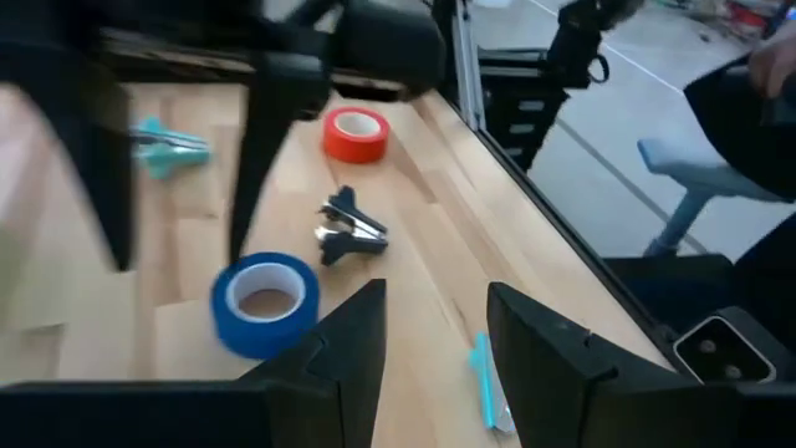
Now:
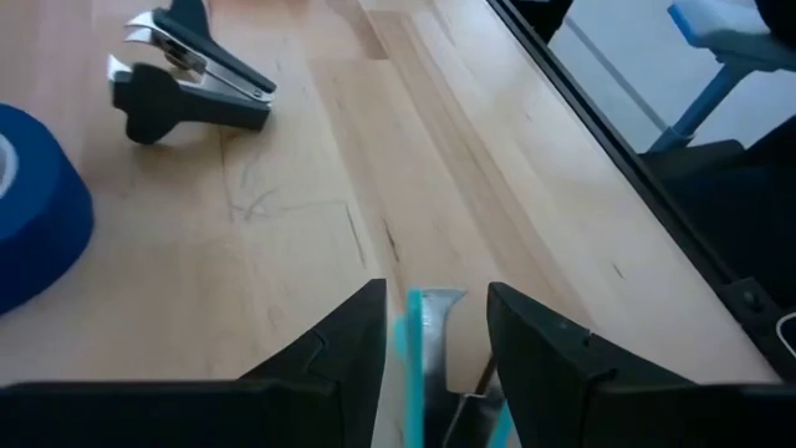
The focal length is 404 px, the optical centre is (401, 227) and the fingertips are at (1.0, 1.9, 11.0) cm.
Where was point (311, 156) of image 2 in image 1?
[410, 266]
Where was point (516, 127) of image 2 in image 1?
[520, 241]
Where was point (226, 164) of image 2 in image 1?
[369, 273]
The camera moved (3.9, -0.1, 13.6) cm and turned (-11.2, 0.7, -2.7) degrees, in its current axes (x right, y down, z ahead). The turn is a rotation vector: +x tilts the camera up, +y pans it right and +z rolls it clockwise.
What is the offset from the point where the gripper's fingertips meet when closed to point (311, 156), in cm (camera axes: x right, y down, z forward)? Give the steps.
Match in image 1: (410, 266)
Lens distortion: small
Corrected for the turn = (410, 266) rotated by (11.2, -0.7, 2.7) degrees = (405, 187)
Shift in x = 405 − 311 = 94 px
Pixels from centre = 405 − 401 = 4 px
Depth = (focal length × move right − pixels from centre × move ahead) / shift = (404 × 3.9 − 4 × 13.6) / 94 = (1575.6 − 54.4) / 94 = 1521.2 / 94 = 16.2 cm
Right of the camera = (x − centre x) × depth / focal length = (311 − 401) × 16.2 / 404 = -3.6 cm
Down from the camera = (y − centre y) × depth / focal length = (156 − 227) × 16.2 / 404 = -2.8 cm
Offset = (right, down, depth) − fingertips = (-3.6, -2.8, 16.2) − (1.0, 1.9, 11.0) = (-4.6, -4.7, 5.2) cm
Between the fingers? no
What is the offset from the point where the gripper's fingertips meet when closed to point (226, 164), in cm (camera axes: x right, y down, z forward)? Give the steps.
Match in image 1: (369, 273)
Lens distortion: small
Corrected for the turn = (369, 273) rotated by (11.2, -0.7, 2.7) degrees = (364, 192)
Shift in x = 364 − 226 = 138 px
Pixels from centre = 364 − 401 = -37 px
Depth = (focal length × move right − pixels from centre × move ahead) / shift = (404 × 3.9 − (-37) × 13.6) / 138 = (1575.6 − (-503.2)) / 138 = 2078.8 / 138 = 15.1 cm
Right of the camera = (x − centre x) × depth / focal length = (226 − 401) × 15.1 / 404 = -6.5 cm
Down from the camera = (y − centre y) × depth / focal length = (164 − 227) × 15.1 / 404 = -2.4 cm
Offset = (right, down, depth) − fingertips = (-6.5, -2.4, 15.1) − (1.0, 1.9, 11.0) = (-7.5, -4.3, 4.1) cm
Between the fingers? no
